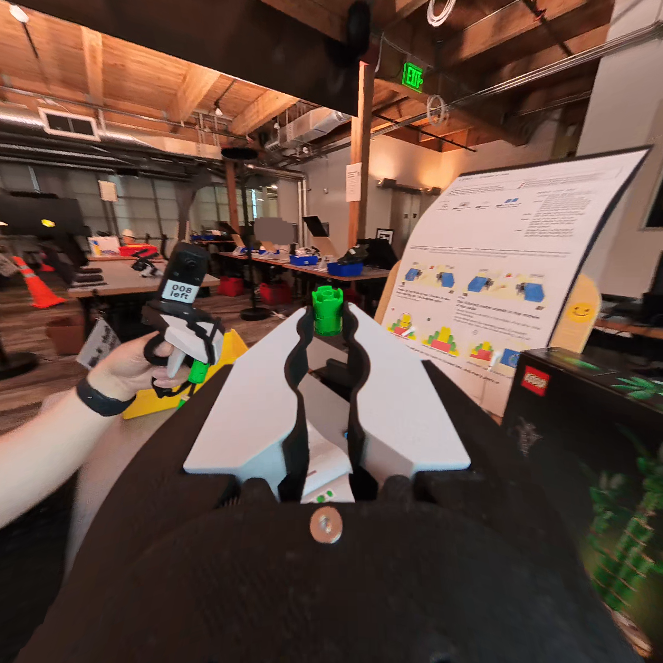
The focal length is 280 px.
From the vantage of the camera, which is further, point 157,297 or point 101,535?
point 157,297

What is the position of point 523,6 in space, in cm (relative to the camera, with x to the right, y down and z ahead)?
(205.1, -347.4, 296.9)

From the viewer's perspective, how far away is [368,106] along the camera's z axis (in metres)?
3.334

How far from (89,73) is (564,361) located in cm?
629.0

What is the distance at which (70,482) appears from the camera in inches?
17.22

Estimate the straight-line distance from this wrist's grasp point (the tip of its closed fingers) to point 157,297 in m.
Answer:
0.321

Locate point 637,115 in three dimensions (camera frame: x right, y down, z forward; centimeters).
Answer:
(321.7, -226.7, 292.0)

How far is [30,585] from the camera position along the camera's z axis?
299 millimetres

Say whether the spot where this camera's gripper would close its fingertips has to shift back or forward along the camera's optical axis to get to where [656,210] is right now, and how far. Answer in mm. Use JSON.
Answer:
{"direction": "forward", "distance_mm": 2722}

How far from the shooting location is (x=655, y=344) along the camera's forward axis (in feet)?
3.649

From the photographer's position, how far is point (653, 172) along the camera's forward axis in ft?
9.486

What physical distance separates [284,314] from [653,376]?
3.548 metres

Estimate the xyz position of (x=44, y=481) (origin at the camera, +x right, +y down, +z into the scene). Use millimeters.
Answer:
(-360, 189, 349)

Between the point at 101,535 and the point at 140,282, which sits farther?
the point at 140,282

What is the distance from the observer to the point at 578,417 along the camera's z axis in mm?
255

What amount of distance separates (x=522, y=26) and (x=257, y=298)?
4.615 meters

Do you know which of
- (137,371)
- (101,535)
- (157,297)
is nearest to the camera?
(101,535)

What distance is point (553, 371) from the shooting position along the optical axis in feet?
0.897

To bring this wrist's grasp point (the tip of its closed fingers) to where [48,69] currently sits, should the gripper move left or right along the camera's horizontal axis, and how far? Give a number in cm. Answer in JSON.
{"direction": "left", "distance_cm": 441.3}

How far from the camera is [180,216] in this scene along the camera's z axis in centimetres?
211.3

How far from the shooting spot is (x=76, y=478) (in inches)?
17.75

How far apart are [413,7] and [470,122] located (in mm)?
2576

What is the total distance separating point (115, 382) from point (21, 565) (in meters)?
0.217

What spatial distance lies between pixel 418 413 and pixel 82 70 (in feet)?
23.289

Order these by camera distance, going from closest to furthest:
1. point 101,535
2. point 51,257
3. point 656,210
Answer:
point 101,535, point 51,257, point 656,210

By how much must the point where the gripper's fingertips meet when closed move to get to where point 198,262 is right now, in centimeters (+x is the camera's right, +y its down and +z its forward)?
(-17.3, -7.7, 21.1)
